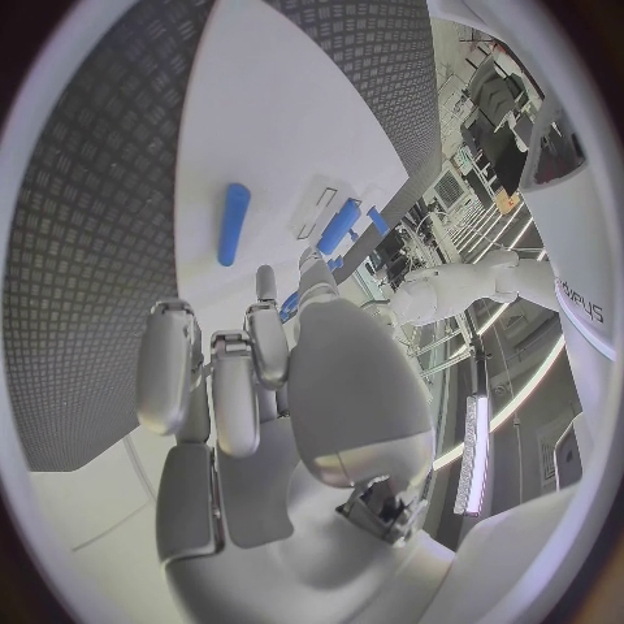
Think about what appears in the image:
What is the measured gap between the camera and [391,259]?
1682 millimetres

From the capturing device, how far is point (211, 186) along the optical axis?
8.6 centimetres

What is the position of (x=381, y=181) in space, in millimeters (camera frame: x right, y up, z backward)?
(116, 158, -224)

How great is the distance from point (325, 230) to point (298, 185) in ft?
0.272

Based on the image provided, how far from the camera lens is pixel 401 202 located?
389 millimetres

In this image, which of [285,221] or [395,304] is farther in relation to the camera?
[395,304]

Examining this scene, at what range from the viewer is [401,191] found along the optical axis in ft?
1.067

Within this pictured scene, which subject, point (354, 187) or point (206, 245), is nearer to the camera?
point (206, 245)

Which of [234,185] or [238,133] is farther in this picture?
[234,185]

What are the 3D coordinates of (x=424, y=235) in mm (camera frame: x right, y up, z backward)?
(533, 270, -652)

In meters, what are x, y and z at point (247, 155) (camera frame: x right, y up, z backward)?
(-0.035, 0.075, -0.086)

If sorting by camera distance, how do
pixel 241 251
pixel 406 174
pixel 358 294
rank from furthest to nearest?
pixel 358 294, pixel 406 174, pixel 241 251

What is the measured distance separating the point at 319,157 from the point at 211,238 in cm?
10.0

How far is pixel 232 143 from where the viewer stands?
0.074 metres

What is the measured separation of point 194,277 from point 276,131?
11.2 cm

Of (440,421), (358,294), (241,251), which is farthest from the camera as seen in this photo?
(440,421)

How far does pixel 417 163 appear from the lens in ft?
0.843

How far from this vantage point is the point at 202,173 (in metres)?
0.076

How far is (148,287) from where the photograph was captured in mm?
103

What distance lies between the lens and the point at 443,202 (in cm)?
161.1

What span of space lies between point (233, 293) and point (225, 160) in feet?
0.447

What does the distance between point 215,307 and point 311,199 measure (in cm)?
14.6
